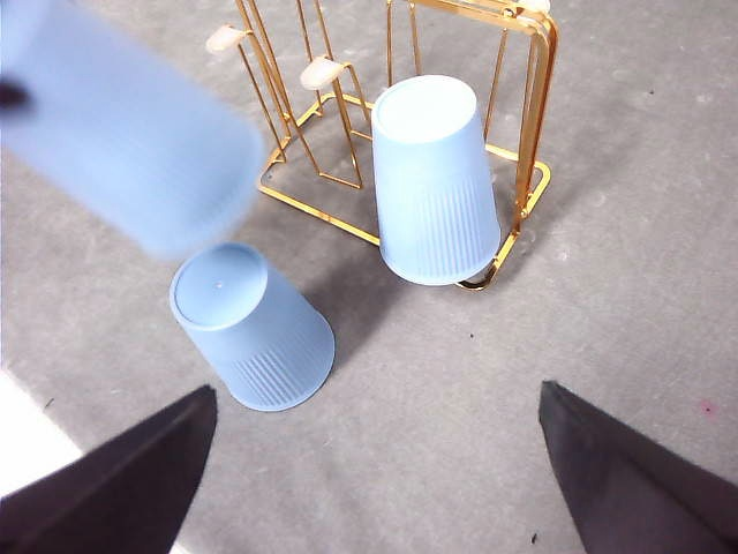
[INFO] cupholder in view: Yes.
